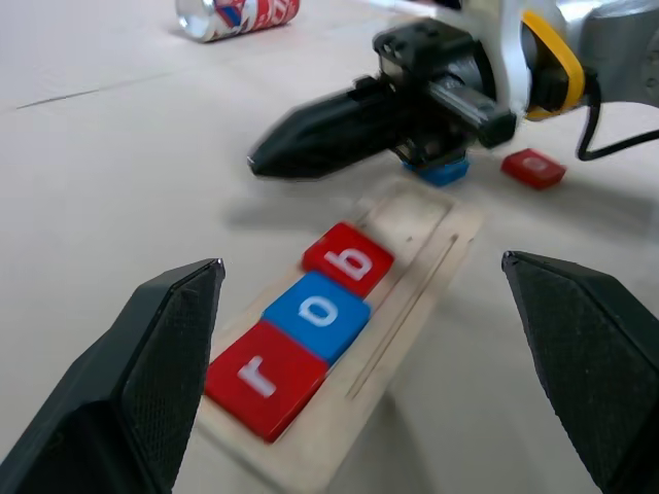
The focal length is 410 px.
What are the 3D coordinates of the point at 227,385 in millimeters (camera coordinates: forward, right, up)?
(127, -32, -44)

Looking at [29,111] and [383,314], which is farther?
[29,111]

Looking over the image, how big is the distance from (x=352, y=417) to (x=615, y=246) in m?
0.176

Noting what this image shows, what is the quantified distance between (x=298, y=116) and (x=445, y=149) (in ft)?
0.227

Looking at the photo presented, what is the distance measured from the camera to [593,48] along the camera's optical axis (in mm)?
192

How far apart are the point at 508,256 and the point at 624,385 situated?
0.147 ft

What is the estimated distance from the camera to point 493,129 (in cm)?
15.2

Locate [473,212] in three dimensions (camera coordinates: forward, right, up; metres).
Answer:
(0.223, 0.080, 0.019)

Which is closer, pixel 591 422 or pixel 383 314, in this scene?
pixel 591 422

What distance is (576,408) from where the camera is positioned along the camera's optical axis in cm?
7.5

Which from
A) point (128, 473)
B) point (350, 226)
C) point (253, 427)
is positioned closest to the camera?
point (128, 473)

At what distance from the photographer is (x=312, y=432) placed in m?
0.124

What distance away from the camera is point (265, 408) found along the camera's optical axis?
4.86 inches

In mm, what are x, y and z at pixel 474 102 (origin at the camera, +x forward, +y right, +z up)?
(157, 57, 56)

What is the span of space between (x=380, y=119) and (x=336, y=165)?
28mm

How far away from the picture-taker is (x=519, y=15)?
167mm

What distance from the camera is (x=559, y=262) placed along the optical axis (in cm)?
8.8

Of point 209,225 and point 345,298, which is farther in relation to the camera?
point 209,225

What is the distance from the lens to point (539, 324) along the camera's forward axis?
88mm

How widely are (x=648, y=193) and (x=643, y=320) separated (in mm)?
251

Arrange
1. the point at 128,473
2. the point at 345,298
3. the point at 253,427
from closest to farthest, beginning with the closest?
1. the point at 128,473
2. the point at 253,427
3. the point at 345,298

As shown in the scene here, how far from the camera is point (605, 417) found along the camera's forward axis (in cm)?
6.7

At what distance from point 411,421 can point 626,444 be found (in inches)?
3.02
